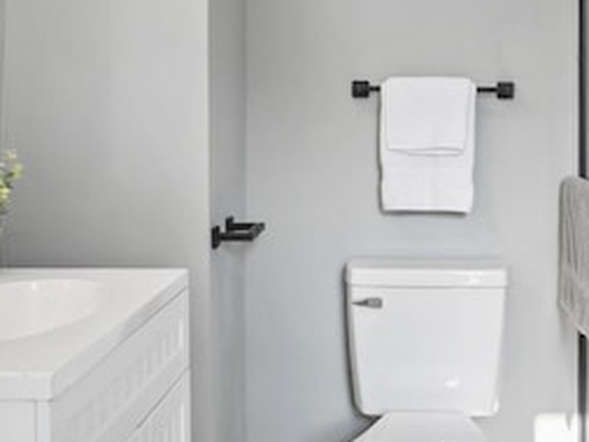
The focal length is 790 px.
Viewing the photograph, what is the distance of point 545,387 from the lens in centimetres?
224

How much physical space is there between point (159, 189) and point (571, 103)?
3.76 ft

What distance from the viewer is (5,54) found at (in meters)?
1.89

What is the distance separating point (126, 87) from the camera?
1.85 m

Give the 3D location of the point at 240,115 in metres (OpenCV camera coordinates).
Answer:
(-0.14, -0.30, 2.20)

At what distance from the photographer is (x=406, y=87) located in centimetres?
211

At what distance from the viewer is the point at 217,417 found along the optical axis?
2.03 metres

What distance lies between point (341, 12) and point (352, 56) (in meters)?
0.13

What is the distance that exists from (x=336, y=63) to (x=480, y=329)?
0.83 meters

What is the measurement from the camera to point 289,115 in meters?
2.25

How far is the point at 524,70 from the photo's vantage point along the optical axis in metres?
2.13

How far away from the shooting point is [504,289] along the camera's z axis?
2092 millimetres

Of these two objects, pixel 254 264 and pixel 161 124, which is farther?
pixel 254 264

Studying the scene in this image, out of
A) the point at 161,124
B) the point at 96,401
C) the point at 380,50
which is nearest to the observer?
the point at 96,401

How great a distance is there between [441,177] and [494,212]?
0.20 m

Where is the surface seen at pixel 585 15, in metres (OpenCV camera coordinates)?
(0.81, -0.57, 2.06)

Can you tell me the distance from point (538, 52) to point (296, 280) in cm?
95

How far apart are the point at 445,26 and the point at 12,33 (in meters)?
1.12

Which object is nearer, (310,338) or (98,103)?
(98,103)

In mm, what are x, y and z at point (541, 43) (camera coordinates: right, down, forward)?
(697, -502, 2119)

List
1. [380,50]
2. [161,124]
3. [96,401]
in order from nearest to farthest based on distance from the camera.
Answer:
[96,401], [161,124], [380,50]

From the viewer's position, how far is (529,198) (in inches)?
85.8

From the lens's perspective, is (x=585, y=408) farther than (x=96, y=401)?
Yes
